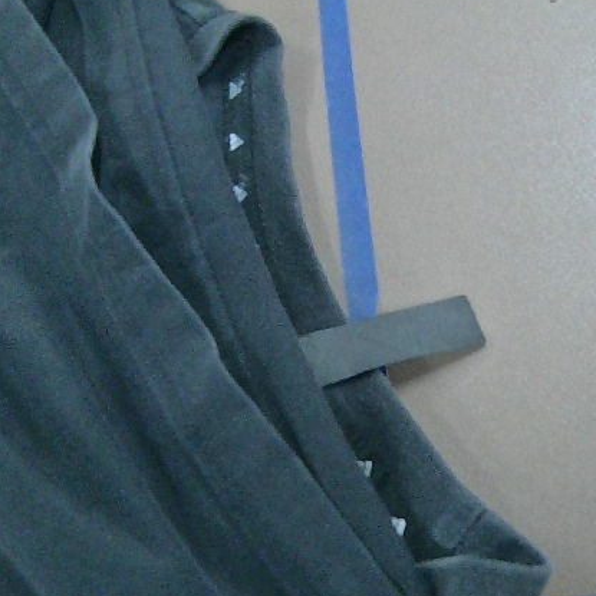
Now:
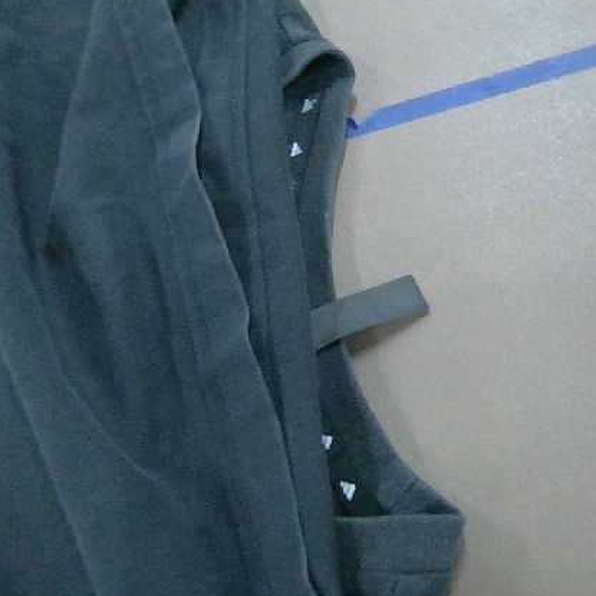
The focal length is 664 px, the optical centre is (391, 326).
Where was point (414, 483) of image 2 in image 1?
moved
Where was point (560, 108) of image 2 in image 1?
out of view
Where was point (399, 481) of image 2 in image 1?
moved
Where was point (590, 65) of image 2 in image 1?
out of view
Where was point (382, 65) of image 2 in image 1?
out of view
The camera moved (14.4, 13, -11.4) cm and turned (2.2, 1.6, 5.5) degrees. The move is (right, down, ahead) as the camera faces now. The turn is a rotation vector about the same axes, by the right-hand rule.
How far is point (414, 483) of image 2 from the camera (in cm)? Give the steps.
In image 1: it moved, so can't triangulate
Estimated depth ≈ 20.8 cm
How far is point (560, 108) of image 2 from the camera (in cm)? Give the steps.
In image 1: out of view, so can't triangulate
Estimated depth ≈ 25.0 cm
